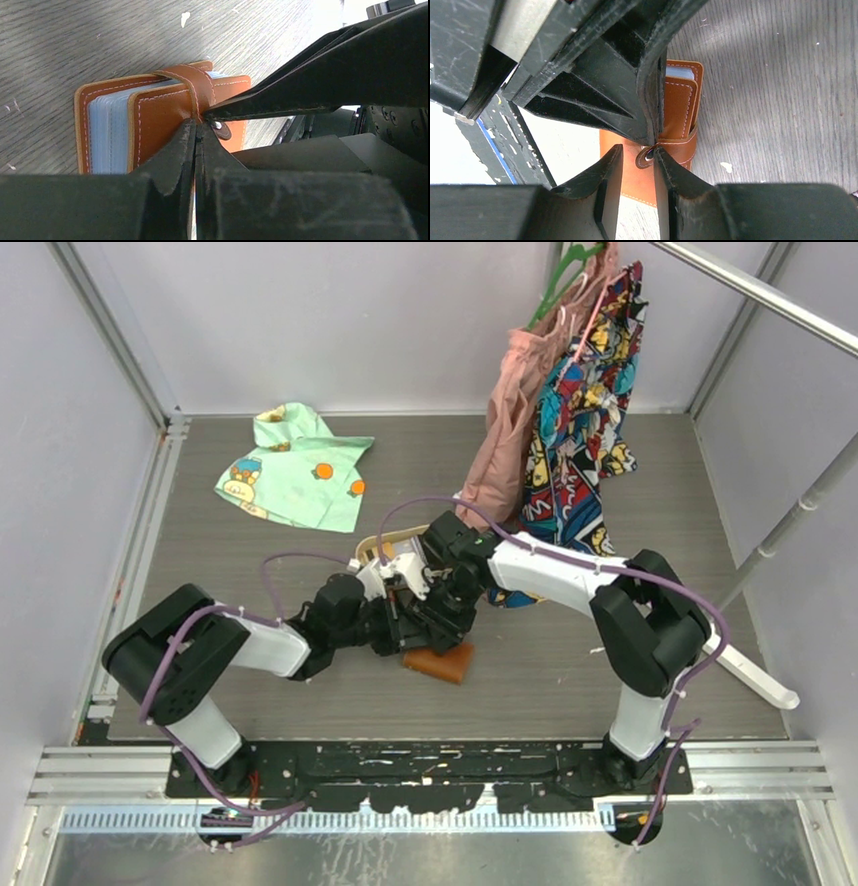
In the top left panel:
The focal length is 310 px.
Give the lateral move that would center the gripper on the folded card holder @ (x=159, y=117). In millimetres, please.

left: 13 millimeters

What distance separates the folded card holder @ (x=159, y=117) from the camera? In millimetres, please.

126 millimeters

